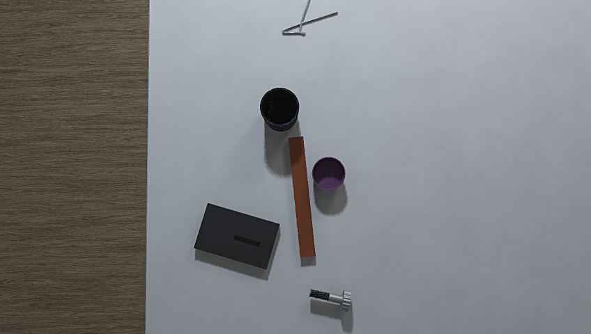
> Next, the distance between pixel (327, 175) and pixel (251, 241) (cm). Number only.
14.5
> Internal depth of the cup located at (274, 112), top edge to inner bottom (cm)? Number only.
5.0
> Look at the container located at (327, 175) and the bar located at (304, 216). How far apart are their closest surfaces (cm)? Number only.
0.7
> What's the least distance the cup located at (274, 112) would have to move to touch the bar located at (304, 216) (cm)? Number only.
1.2
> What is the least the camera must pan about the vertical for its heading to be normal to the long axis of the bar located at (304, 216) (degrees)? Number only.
84
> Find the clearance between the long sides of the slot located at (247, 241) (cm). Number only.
0.7
